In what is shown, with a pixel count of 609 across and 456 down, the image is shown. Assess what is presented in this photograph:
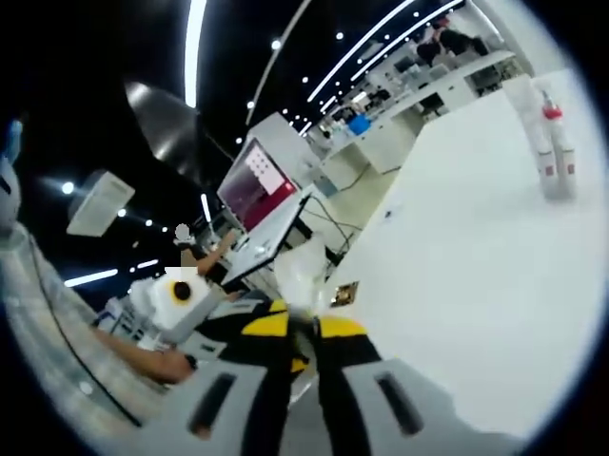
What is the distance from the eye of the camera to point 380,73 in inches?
152.43

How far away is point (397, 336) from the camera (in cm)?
23.5

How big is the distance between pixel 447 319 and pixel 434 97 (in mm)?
3111

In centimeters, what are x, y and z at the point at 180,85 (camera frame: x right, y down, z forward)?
(-151.4, -172.4, 160.0)

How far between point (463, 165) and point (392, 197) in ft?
0.843

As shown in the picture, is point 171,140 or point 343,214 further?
point 343,214

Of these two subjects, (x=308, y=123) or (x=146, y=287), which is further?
(x=308, y=123)

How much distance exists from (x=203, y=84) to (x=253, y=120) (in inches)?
89.48

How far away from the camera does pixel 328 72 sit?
13.285 feet

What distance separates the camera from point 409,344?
0.686 feet

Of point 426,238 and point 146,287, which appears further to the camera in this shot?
point 426,238

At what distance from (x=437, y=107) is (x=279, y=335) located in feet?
10.848

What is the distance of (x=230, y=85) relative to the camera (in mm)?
2541

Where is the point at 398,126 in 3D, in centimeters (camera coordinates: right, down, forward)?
(122.4, -131.3, 218.1)

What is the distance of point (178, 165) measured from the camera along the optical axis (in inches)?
29.66

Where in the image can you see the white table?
(476,256)

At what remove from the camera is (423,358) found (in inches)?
6.88

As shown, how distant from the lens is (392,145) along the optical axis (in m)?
2.404
